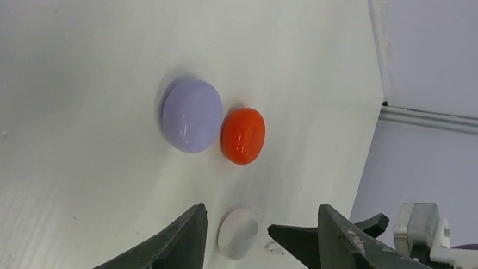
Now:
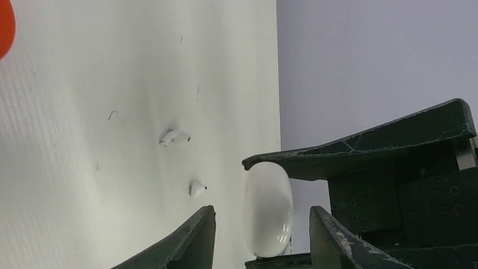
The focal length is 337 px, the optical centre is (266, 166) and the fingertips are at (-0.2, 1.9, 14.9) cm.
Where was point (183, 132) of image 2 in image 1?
[281, 247]
